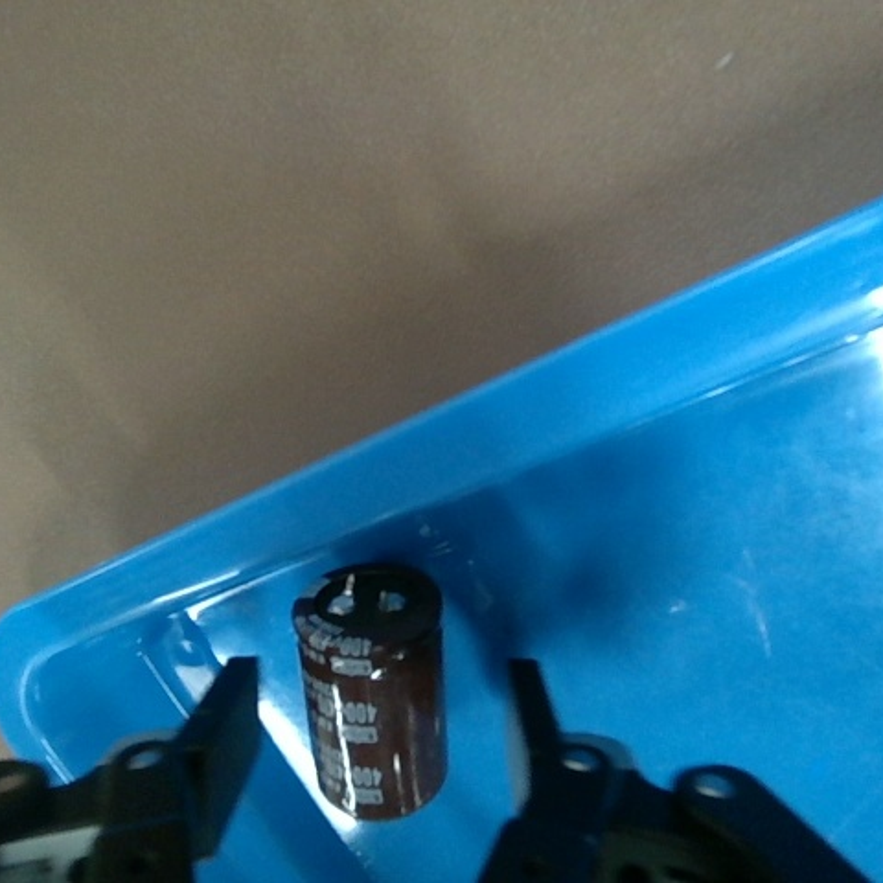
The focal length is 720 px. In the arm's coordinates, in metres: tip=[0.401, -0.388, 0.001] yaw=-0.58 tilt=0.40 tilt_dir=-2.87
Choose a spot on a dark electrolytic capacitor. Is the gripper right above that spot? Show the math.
Dark electrolytic capacitor: at (368, 626)
Going straight down, the gripper lands at: (380, 718)
Offset right in the picture ≈ 0.006 m
Offset up in the picture ≈ 0.041 m
Picture right, in the arm's axes = (cos(yaw), sin(yaw)) = (cos(-0.58), sin(-0.58)) = (0.836, -0.548)
Picture up, in the arm's axes = (-sin(yaw), cos(yaw)) = (0.548, 0.836)
Move = offset right · picture right + offset up · picture up = 0.006 · (0.836, -0.548) + 0.041 · (0.548, 0.836) = (0.027, 0.031) m
Goal = tip + move = (0.401, -0.388) + (0.027, 0.031) = (0.428, -0.357) m
Distance to move = √(0.027² + 0.031²) = 0.041 m
Lined up (within 0.02 m)? 0.041 ≥ 0.02, so no
